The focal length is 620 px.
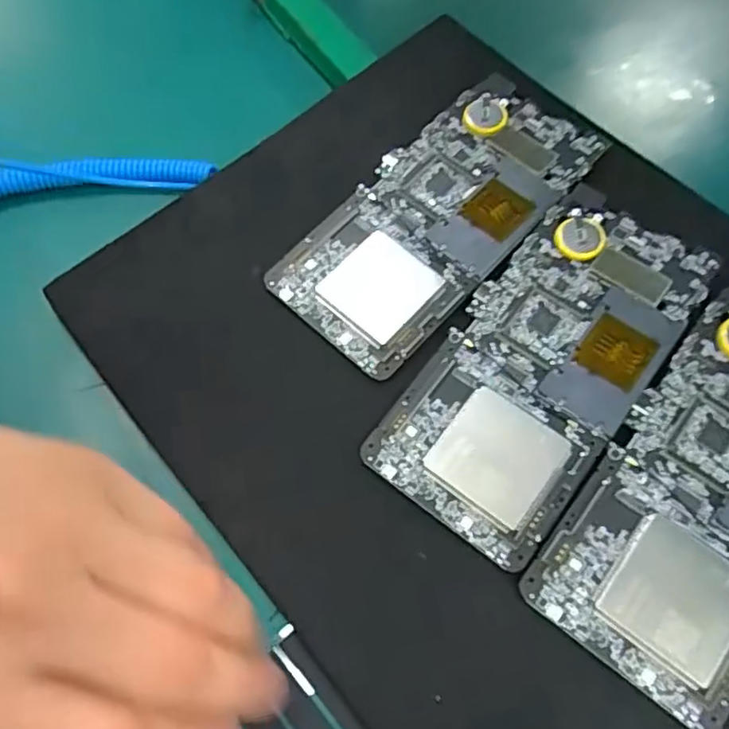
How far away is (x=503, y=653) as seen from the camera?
0.214m

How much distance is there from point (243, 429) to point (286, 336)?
4.4 cm

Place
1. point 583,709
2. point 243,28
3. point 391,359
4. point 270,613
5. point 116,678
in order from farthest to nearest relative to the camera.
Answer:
point 243,28
point 391,359
point 270,613
point 583,709
point 116,678

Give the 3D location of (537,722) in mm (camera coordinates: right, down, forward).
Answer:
(57, 118, 205)

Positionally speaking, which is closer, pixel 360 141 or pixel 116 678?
pixel 116 678

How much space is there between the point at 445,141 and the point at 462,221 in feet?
0.150

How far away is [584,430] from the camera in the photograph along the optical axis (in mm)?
234

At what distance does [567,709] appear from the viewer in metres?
0.204

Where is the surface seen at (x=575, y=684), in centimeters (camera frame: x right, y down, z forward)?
(7.0, 10.6, 20.7)

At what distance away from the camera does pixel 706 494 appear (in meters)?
0.221

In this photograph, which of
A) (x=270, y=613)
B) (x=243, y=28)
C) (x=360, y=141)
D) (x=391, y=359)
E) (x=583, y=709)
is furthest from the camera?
(x=243, y=28)

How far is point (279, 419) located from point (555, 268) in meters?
0.130

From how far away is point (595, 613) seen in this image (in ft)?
0.691

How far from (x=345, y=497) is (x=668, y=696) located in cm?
12.4

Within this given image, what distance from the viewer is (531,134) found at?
28.6cm

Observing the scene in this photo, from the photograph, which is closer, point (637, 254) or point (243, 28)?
point (637, 254)

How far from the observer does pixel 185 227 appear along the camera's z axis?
0.967ft

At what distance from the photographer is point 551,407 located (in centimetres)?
23.8

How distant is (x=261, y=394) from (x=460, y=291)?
9.3cm

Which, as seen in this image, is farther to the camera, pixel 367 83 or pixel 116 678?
pixel 367 83

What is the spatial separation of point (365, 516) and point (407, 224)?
12.8 centimetres

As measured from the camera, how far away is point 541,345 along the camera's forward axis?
248mm

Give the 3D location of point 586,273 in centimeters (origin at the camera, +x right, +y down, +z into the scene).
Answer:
(9.1, -3.7, 25.6)
